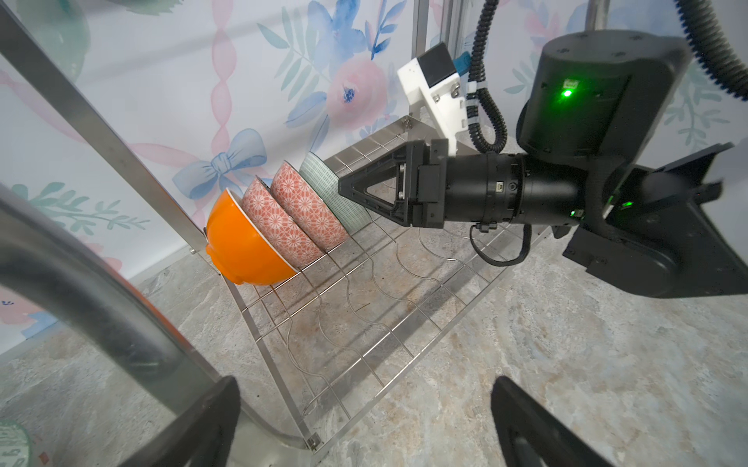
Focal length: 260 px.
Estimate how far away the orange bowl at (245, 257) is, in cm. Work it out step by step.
True span: about 9.1 cm
Opposite edges: (211, 212), (268, 284)
Apparent span = sqrt((268 - 211)^2 + (284 - 212)^2) = 92 px
Depth = focal length * true span / apparent span = 260 * 9.1 / 92 = 25.7 cm
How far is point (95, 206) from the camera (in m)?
0.34
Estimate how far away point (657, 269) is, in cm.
14.5
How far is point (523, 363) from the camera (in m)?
0.28
